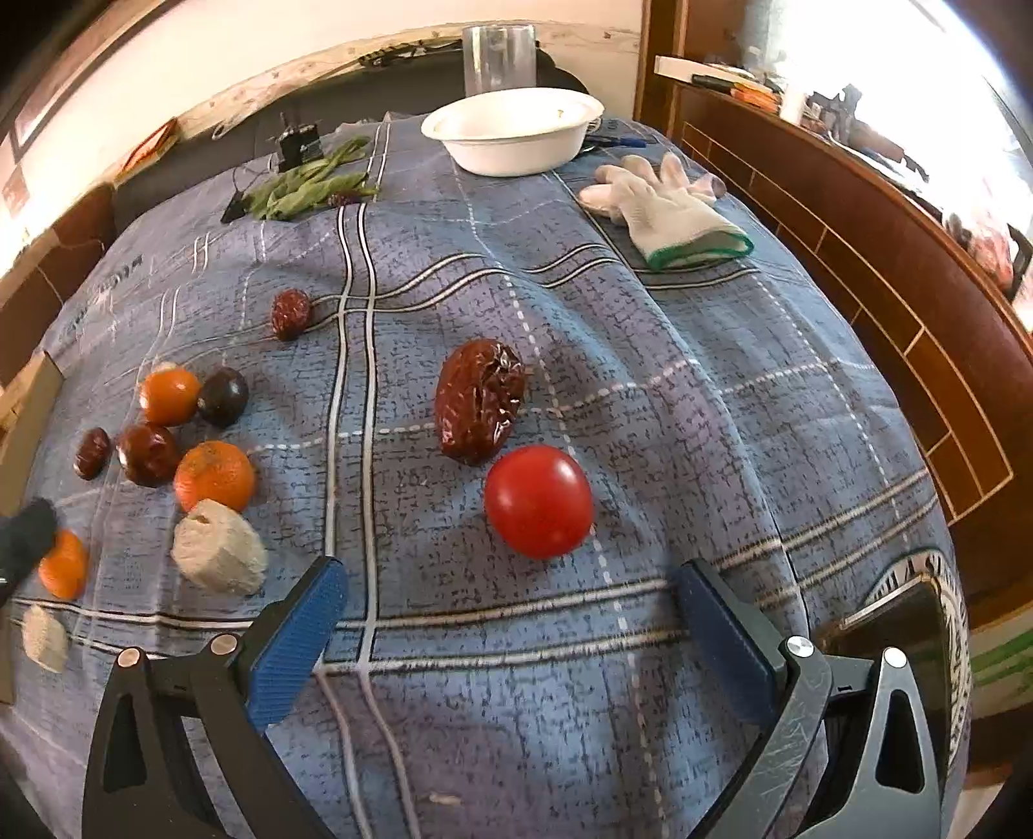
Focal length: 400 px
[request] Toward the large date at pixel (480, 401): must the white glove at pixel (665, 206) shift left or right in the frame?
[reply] left
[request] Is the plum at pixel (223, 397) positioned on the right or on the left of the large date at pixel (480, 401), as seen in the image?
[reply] left
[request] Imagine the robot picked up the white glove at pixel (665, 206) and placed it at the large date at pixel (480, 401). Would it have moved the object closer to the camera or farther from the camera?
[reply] closer
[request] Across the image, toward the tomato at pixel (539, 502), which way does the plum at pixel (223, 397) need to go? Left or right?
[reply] right
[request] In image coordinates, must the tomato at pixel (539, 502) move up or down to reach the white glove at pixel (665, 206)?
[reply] up
